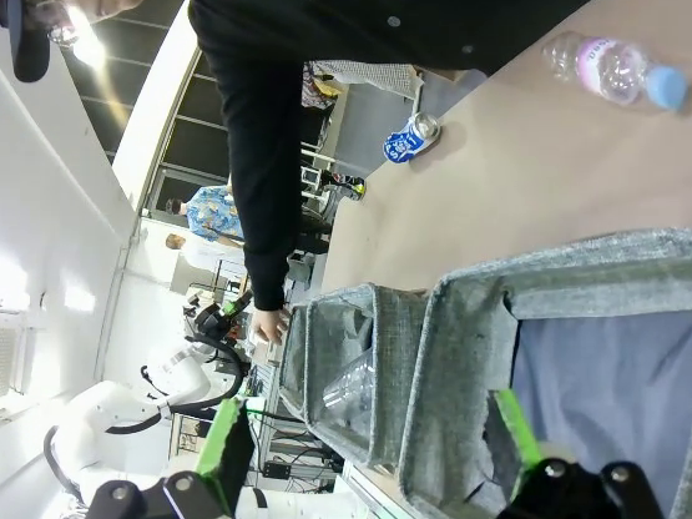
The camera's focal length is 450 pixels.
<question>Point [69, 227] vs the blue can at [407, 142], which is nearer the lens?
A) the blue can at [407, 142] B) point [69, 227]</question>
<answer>A</answer>
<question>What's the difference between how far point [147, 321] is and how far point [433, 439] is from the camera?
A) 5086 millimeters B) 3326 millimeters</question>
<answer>A</answer>
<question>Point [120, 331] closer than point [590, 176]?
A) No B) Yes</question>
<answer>A</answer>
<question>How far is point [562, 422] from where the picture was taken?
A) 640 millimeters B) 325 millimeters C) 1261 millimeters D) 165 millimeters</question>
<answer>B</answer>
